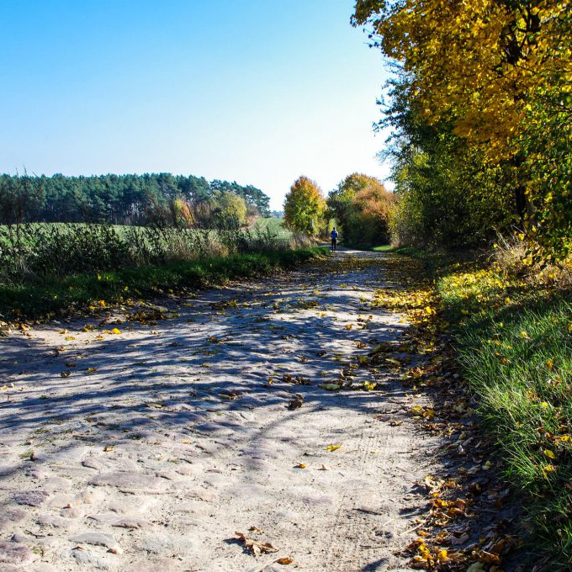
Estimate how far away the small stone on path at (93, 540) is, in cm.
256.2
